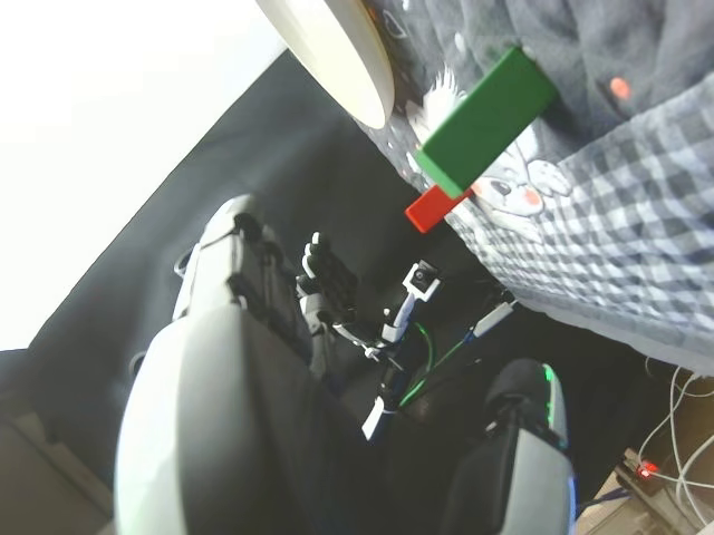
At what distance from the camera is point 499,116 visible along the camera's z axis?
0.424 feet

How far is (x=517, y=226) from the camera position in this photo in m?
0.249

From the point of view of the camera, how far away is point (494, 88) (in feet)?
0.414

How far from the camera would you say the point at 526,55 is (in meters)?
0.121

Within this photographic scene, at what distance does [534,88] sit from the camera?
0.125 m

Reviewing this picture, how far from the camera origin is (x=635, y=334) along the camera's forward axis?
0.725ft

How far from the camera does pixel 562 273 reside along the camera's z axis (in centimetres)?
24.2
